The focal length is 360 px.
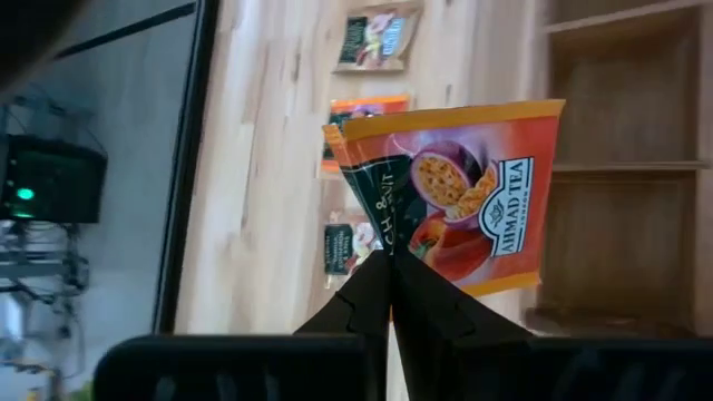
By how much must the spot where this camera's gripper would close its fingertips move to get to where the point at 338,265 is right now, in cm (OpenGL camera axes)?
(-2.7, -3.3, -19.5)

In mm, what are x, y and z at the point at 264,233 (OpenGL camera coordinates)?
(-94, -29, -360)

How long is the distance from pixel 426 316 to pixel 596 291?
0.189 m

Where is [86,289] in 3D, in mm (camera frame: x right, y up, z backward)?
(-1563, -488, -2048)

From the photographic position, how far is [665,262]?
19.1 centimetres

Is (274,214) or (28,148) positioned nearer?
(274,214)

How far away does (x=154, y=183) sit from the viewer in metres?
1.854

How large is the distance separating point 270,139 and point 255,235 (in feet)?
0.325

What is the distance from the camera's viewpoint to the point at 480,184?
0.105m

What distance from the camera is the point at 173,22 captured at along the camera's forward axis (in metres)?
1.938

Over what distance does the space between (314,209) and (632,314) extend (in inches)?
9.41

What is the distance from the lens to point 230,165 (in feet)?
1.314

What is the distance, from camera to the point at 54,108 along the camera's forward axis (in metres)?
2.183

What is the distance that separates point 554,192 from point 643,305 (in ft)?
0.251

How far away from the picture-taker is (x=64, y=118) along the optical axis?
7.312ft

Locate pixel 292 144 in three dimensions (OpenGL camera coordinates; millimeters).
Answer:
(-65, 59, -354)

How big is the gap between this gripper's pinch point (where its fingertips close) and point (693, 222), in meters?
0.150

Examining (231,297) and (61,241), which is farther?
(61,241)

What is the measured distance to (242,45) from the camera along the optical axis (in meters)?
0.412

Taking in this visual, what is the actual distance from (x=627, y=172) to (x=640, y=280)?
6.0 centimetres

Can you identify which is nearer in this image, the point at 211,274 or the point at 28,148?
the point at 211,274

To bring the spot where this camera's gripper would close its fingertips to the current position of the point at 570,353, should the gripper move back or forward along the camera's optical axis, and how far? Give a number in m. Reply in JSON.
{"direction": "back", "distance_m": 0.075}

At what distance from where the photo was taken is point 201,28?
17.13 inches

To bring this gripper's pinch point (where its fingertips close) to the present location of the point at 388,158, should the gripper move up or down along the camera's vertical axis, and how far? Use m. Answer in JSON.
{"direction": "up", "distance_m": 0.031}

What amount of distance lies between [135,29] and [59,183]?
1.007 metres

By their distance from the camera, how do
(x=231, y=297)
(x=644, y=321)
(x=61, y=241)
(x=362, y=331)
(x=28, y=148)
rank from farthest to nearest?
(x=61, y=241) > (x=28, y=148) > (x=231, y=297) > (x=644, y=321) > (x=362, y=331)

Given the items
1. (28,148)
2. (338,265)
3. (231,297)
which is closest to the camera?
(338,265)
